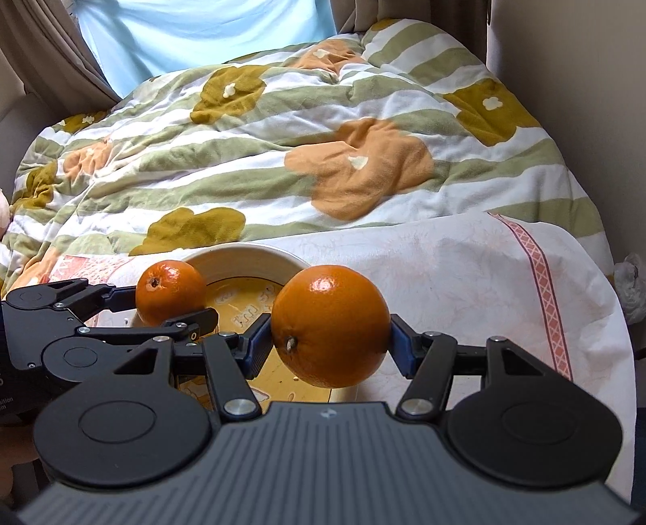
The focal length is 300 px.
| the point at (271, 115) camera range (mm) | 651 |
| extra depth of the point at (453, 127) over the point at (475, 244) (mm) | 308 |
| depth to the white patterned cloth at (464, 275) (mm) | 232 |
| depth of the point at (439, 313) (mm) | 220 |
| the point at (491, 476) depth estimate (mm) | 34 |
| range the white patterned cloth at (464, 275) to the point at (475, 244) (mm) | 32 |
